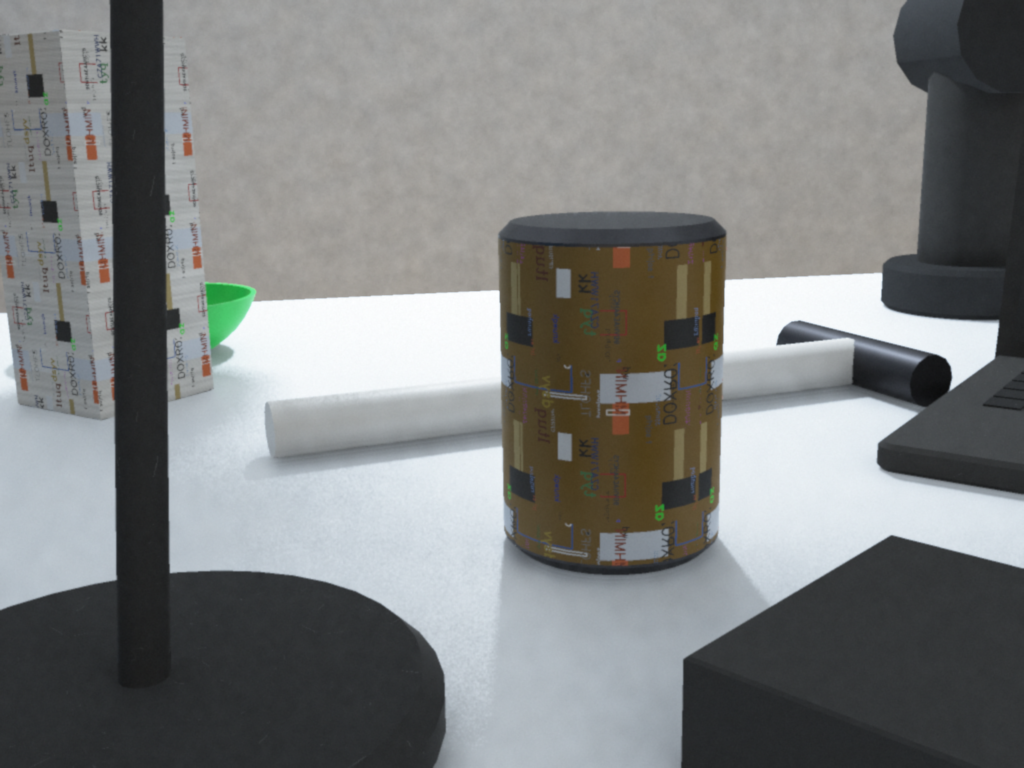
**Measure how much further back the point at (x=596, y=154) is relative to the can at (x=612, y=387). (in millimetres) Return JSON.**
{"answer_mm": 3328}

**Give me the depth of the point at (x=354, y=718). (in millimetres) Return JSON.**
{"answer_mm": 235}

**Give the depth of the hammer at (x=482, y=396) relative to the camera. (in millimetres) Return JSON.**
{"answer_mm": 503}

**Find the depth of the point at (x=179, y=424). (in millimetres) Return JSON.**
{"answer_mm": 541}

